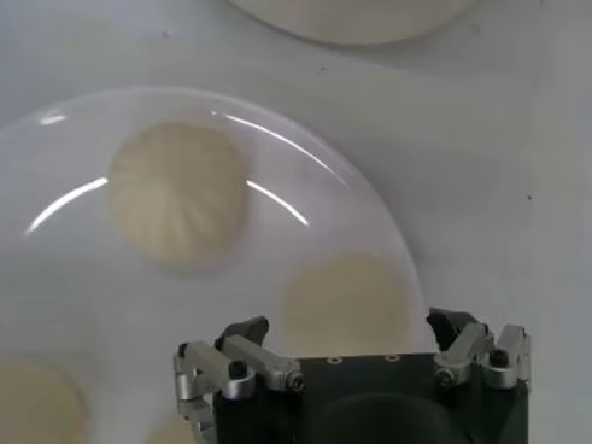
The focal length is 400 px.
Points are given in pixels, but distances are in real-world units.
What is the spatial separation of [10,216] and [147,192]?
0.08 m

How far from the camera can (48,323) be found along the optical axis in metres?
0.25

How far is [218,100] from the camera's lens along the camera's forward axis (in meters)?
0.26

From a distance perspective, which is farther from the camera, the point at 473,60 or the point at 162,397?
the point at 473,60

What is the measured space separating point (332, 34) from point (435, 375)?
0.778ft

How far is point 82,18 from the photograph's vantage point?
0.903 feet

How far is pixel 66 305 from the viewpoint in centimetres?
25.1

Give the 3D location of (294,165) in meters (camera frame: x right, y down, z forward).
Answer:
(0.000, -0.038, 0.270)

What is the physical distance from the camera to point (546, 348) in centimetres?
29.3

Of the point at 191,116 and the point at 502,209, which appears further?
the point at 502,209

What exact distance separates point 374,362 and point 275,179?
5.86 inches

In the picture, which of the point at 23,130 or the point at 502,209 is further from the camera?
the point at 502,209

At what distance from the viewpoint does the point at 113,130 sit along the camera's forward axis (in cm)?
25.4

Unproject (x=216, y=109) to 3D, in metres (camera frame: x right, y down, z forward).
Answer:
(-0.051, -0.072, 0.261)

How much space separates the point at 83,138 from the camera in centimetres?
25.1

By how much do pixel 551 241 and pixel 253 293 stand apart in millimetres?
239

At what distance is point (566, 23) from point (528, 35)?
0.135 feet

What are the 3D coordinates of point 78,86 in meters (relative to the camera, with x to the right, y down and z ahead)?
(-0.140, -0.088, 0.270)

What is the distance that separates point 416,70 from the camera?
304mm

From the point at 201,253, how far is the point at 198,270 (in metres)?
0.01

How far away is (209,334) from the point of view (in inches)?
10.25
